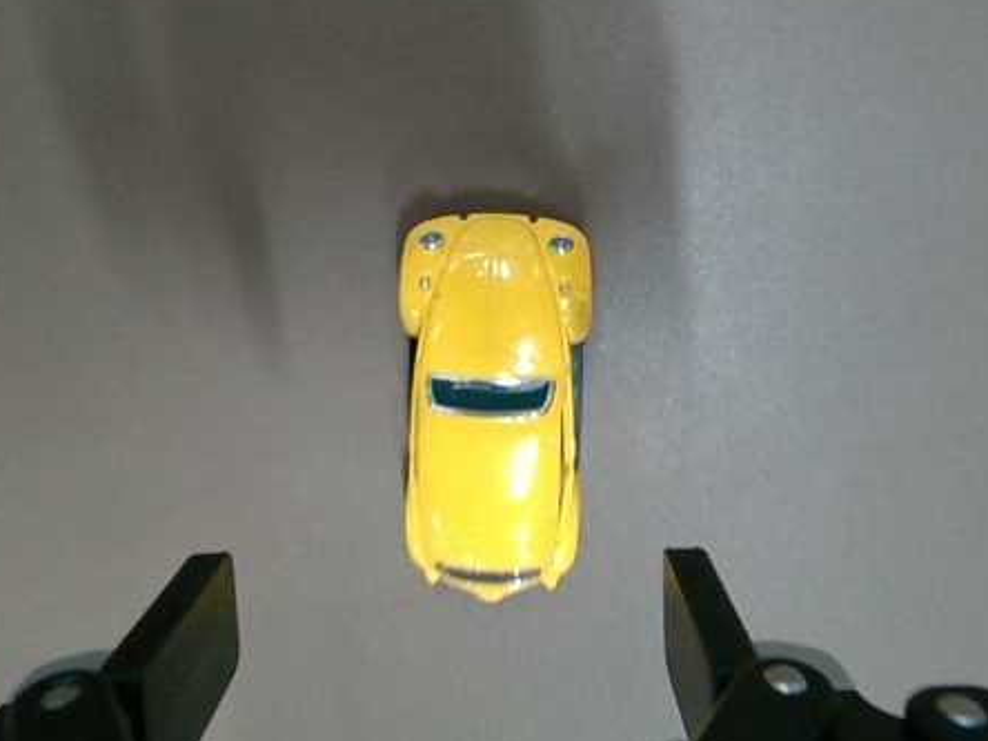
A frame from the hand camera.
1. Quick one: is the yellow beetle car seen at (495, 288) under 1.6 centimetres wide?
no
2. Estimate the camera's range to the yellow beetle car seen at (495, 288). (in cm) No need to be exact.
Around 19 centimetres.
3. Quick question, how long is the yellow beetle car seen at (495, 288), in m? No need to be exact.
0.09 metres end to end.
